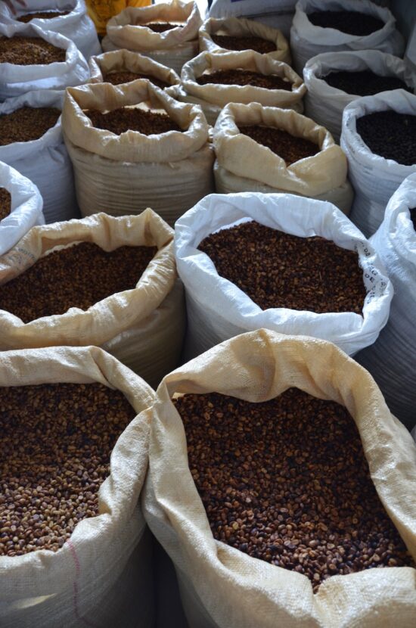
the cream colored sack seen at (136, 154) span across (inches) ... 19.7
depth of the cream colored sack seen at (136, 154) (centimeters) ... 251.6
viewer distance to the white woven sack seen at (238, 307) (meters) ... 1.965
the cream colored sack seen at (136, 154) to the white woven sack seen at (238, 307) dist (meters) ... 0.767
